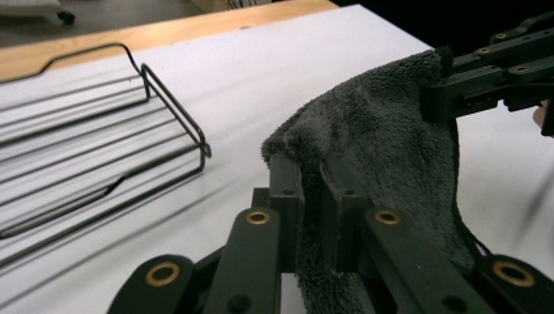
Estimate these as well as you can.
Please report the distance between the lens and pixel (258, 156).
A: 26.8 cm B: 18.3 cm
A: 26.8 cm
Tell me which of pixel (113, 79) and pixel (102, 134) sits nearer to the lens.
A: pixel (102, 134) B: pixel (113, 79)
A: pixel (102, 134)
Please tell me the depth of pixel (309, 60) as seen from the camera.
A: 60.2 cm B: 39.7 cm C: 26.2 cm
B: 39.7 cm
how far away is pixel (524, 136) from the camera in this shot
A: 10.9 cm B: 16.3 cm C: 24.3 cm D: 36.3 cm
D: 36.3 cm
